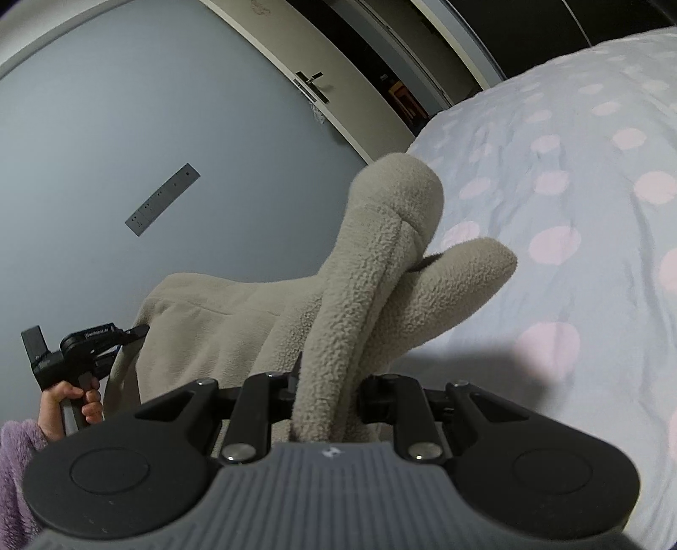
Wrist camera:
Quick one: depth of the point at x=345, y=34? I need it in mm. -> 2568 millimeters
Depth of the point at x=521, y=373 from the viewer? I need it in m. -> 0.247 meters
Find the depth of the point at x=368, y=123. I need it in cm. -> 183.9 centimeters
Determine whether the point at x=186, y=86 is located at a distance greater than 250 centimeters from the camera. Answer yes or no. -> no
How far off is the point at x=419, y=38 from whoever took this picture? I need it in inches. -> 98.5 inches
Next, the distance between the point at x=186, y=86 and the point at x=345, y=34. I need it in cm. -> 224.3 centimeters
